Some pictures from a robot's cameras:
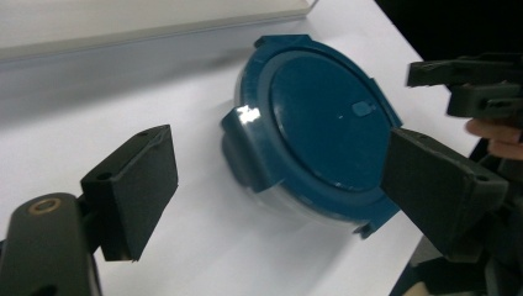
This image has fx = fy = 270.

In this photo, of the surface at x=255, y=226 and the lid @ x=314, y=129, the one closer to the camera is the lid @ x=314, y=129.
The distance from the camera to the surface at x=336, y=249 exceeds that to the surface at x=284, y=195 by 7.1 centimetres.
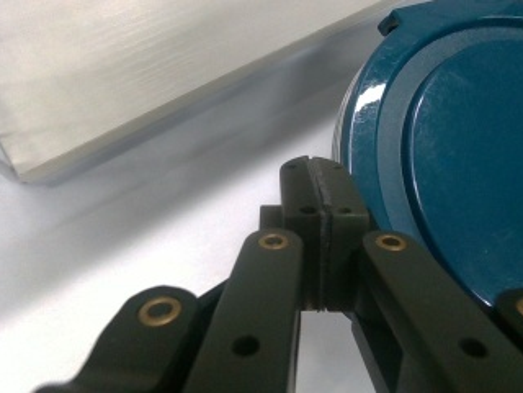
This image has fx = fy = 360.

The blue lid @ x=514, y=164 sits 11.6 centimetres from the camera.
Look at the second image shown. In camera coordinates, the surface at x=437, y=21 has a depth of 13.7 centimetres.
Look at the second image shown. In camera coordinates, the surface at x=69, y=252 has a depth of 15.4 centimetres.
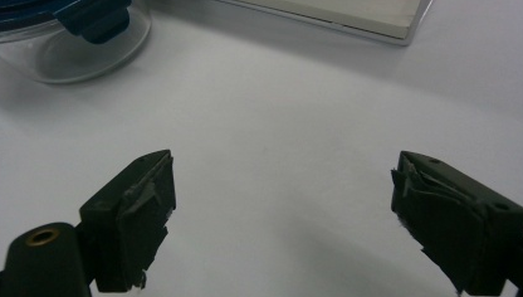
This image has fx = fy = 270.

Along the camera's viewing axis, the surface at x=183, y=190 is 16.7 centimetres out.
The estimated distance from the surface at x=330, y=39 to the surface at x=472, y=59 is 10.6 centimetres.
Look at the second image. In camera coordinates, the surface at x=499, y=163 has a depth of 11.6 centimetres.
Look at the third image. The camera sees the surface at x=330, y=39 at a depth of 23.2 centimetres.
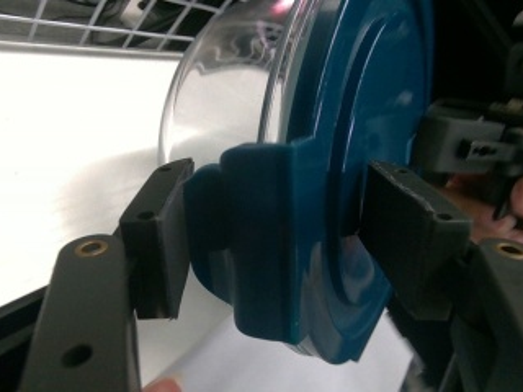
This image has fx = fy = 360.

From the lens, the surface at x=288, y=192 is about 8.6 centimetres away.
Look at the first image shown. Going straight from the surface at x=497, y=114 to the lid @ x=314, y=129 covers 14.0 centimetres.
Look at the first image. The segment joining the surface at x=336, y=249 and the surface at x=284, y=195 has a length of 10.5 centimetres.
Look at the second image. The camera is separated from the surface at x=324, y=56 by 19.6 centimetres.
